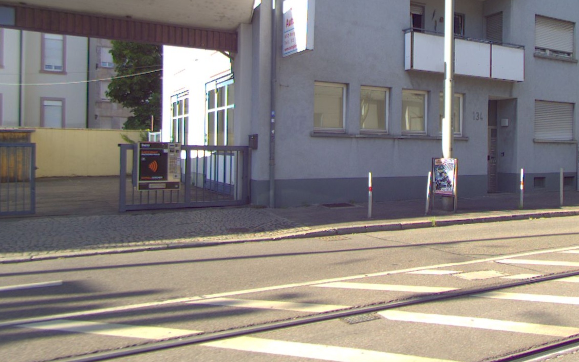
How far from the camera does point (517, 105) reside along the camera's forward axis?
15.9m

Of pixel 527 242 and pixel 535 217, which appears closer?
pixel 527 242

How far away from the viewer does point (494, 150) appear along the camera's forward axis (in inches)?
660

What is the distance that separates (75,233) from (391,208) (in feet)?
21.9

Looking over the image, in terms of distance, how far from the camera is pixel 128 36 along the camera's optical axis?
38.2ft

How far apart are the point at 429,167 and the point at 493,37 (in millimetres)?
5496

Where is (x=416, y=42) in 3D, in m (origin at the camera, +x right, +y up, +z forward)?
(3.57, 3.71, 13.65)

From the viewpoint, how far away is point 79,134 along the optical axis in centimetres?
2450

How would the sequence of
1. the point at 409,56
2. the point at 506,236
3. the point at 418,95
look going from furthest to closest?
the point at 418,95 → the point at 409,56 → the point at 506,236

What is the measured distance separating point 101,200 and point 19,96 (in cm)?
2171

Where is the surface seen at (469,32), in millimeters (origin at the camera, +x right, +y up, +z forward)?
(6199, 4882, 16575)

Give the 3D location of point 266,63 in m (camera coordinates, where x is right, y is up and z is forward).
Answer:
(-0.54, 2.74, 12.23)

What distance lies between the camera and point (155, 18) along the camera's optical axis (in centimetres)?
1201

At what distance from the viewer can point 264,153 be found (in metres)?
12.4

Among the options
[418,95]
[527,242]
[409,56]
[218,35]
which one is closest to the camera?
[527,242]

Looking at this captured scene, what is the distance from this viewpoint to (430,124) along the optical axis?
47.5 ft

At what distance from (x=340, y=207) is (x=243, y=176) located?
255cm

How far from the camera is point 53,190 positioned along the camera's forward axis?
15.7 m

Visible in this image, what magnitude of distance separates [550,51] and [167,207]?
13.8 m

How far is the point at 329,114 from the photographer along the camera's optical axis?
19.5 m

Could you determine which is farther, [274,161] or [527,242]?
[274,161]

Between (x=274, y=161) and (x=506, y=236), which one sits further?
(x=274, y=161)

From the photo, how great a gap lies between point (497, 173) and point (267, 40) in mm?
9323
